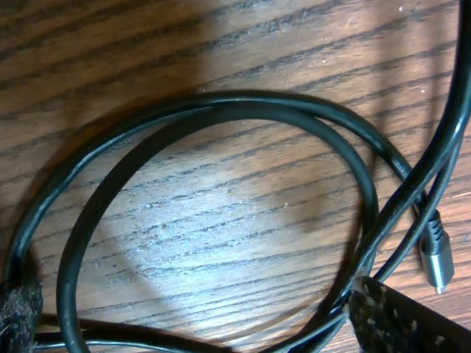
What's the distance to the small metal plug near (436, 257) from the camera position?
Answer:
116 millimetres or so.
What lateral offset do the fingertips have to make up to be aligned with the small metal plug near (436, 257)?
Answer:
I'd say 88 millimetres to the right.
